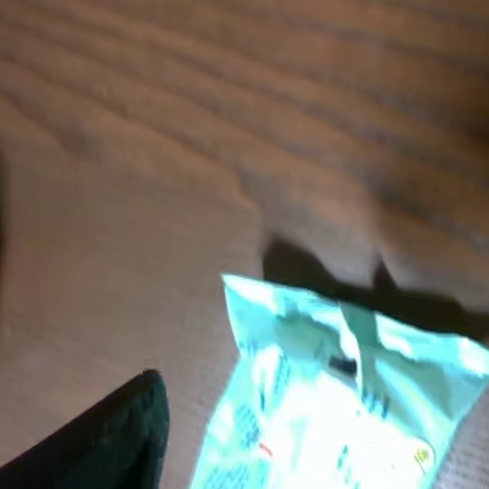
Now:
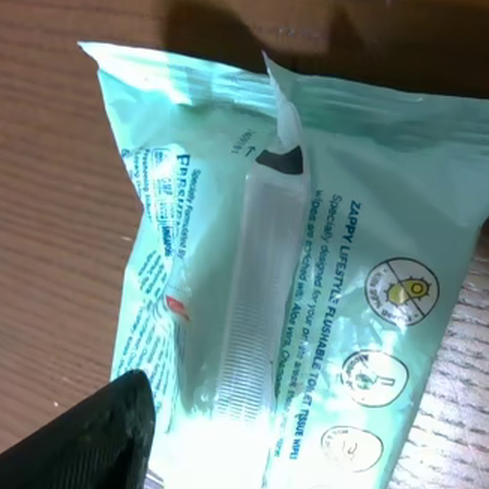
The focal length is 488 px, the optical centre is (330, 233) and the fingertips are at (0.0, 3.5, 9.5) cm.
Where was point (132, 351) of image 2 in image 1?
[218, 468]
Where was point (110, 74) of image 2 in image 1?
[234, 291]
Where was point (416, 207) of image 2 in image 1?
[424, 405]
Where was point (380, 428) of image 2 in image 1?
out of view
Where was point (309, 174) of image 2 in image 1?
[361, 376]
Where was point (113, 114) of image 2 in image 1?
[233, 317]
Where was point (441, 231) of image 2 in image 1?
[437, 421]
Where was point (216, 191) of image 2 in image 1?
[301, 381]
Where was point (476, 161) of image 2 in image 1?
[461, 378]
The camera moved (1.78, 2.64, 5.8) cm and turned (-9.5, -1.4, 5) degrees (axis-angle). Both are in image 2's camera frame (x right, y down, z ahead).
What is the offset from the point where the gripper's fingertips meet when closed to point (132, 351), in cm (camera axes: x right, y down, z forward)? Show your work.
In image 1: (218, 468)
Lens distortion: small
With the camera's turn undone = (218, 468) rotated by (9.5, 1.4, -5) degrees = (253, 382)
Shift in x = 253 - 132 = 121 px
Pixels from centre = 253 - 330 = -77 px
Depth = (focal length * move right - pixels from centre * move ahead) / shift = (488 * 1.78 - (-77) * 5.8) / 121 = (868.64 - (-446.6)) / 121 = 1315.24 / 121 = 10.9 cm
Right of the camera = (x - centre x) * depth / focal length = (132 - 330) * 10.9 / 488 = -4.4 cm
Down from the camera = (y - centre y) * depth / focal length = (351 - 233) * 10.9 / 488 = 2.6 cm
From the fingertips = (right, down, depth) - fingertips = (-4.4, 2.6, 10.9) - (0.0, 3.5, 9.5) = (-4.4, -0.9, 1.4) cm
Between the fingers? no
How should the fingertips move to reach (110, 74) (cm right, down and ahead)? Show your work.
In image 1: (234, 291)
Lens distortion: small
With the camera's turn undone = (234, 291) rotated by (9.5, 1.4, -5) degrees = (249, 217)
Shift in y = 217 - 74 = 143 px
Pixels from centre = 217 - 233 = -16 px
Depth = (focal length * move down - pixels from centre * move ahead) / shift = (488 * 2.64 - (-16) * 5.8) / 143 = (1288.32 - (-92.8)) / 143 = 1381.12 / 143 = 9.7 cm
Right of the camera = (x - centre x) * depth / focal length = (110 - 330) * 9.7 / 488 = -4.4 cm
Down from the camera = (y - centre y) * depth / focal length = (74 - 233) * 9.7 / 488 = -3.2 cm
From the fingertips = (right, down, depth) - fingertips = (-4.4, -3.2, 9.7) - (0.0, 3.5, 9.5) = (-4.4, -6.7, 0.2) cm
Between the fingers? no
